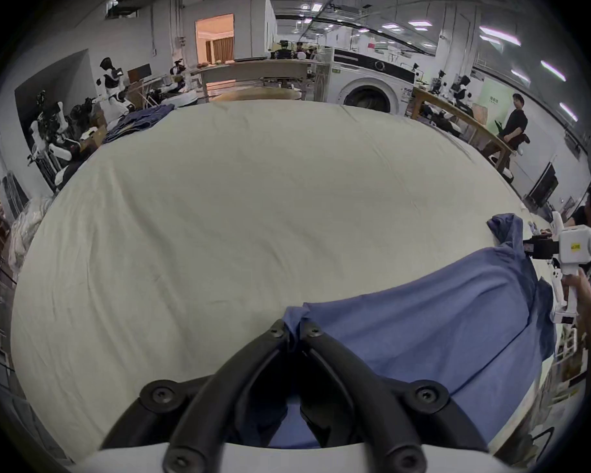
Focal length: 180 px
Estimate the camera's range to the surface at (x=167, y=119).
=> About 0.476 meters from the camera.
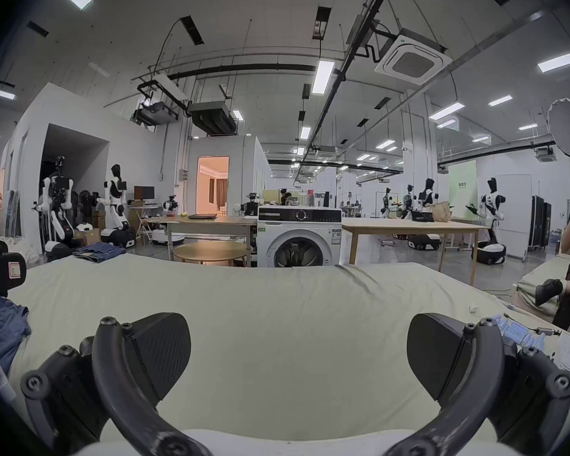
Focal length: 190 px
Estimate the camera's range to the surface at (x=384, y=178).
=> About 7.145 meters from the camera.
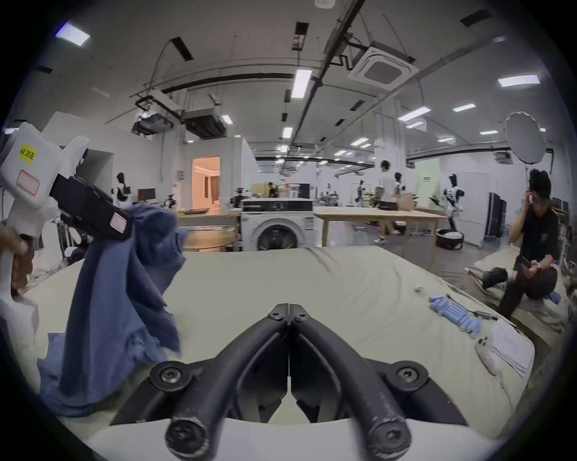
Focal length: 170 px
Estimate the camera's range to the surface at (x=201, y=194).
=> About 6.191 meters from the camera.
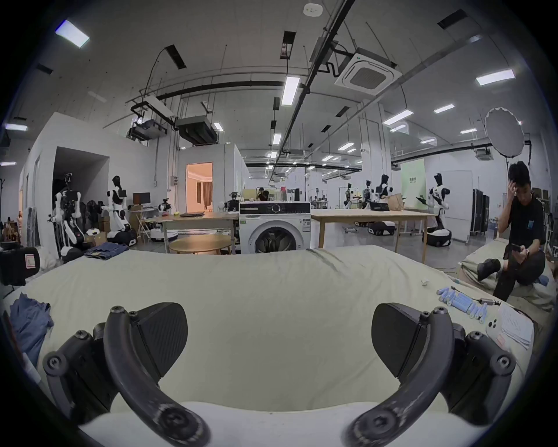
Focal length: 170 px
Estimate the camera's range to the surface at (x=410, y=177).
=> About 3.736 meters from the camera.
